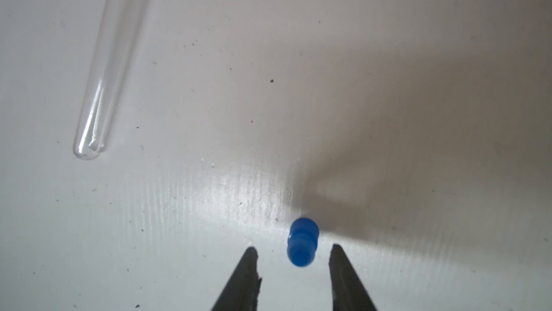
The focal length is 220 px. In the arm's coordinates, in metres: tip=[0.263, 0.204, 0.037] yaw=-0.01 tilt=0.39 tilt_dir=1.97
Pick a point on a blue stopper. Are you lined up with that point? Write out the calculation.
Blue stopper: pixel (304, 229)
Where the gripper would land: (294, 242)
Offset right in the picture ≈ 0.004 m
Offset up in the picture ≈ 0.001 m
Picture right, in the arm's axes = (cos(yaw), sin(yaw)) = (cos(-0.01), sin(-0.01)) = (1.000, -0.010)
Picture up, in the arm's axes = (-sin(yaw), cos(yaw)) = (0.010, 1.000)
Move = offset right × picture right + offset up × picture up = 0.004 × (1.000, -0.010) + 0.001 × (0.010, 1.000) = (0.004, 0.001) m
Goal = tip + move = (0.263, 0.204) + (0.004, 0.001) = (0.267, 0.205) m
Length of the move = √(0.004² + 0.001²) = 0.004 m
Lined up (within 0.02 m)? 0.004 < 0.02, so yes
